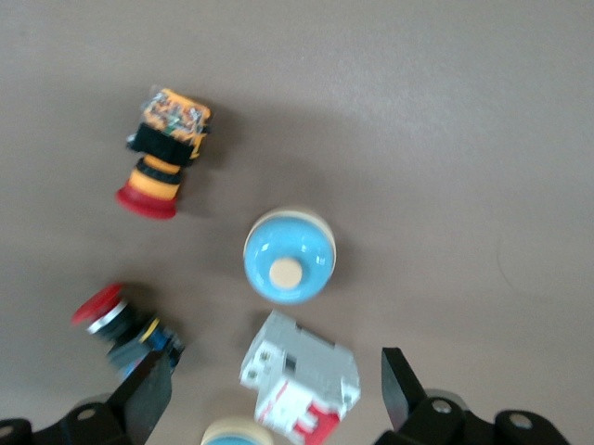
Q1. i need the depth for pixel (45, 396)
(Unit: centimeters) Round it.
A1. 31 centimeters.

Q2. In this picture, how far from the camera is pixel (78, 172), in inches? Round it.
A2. 10 inches.

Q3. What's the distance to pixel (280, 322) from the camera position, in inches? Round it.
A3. 10 inches.

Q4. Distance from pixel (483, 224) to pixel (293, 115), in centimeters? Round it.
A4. 15 centimeters.

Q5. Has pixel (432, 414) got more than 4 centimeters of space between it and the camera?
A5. Yes.

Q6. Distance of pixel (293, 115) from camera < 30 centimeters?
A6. Yes.

